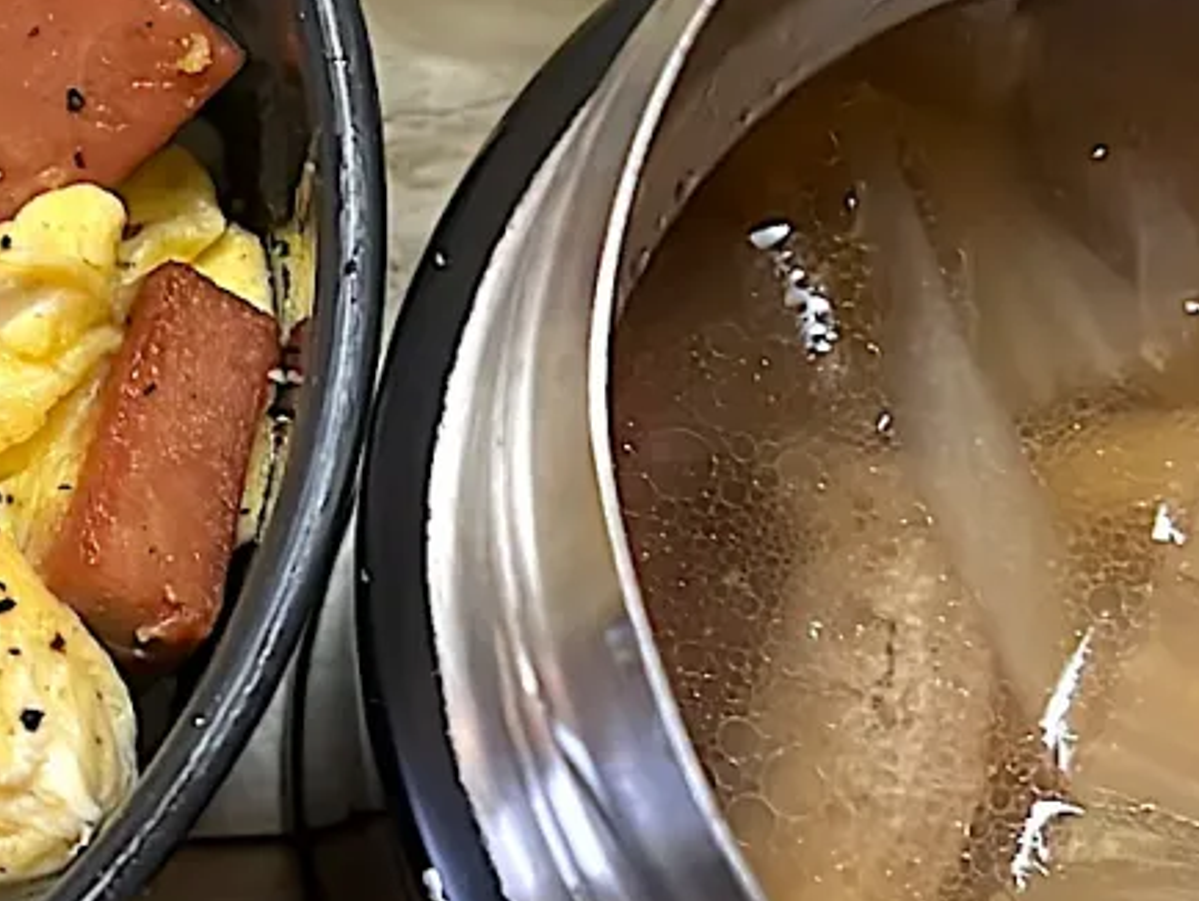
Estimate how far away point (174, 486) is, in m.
0.191
